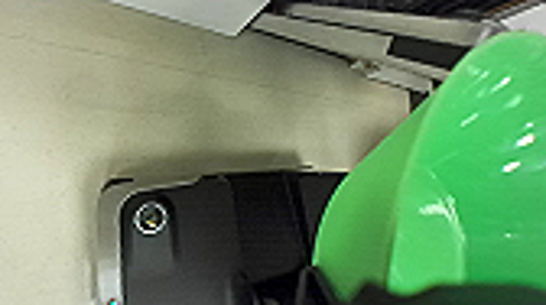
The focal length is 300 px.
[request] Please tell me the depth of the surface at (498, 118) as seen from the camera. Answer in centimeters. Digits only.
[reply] 16
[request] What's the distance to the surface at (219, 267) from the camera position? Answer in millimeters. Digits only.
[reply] 575
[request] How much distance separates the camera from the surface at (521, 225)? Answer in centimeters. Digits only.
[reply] 18
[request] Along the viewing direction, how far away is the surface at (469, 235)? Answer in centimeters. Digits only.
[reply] 19
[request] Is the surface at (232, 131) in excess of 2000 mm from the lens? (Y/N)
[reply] N.
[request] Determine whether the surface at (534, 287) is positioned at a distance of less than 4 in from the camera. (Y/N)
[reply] N.
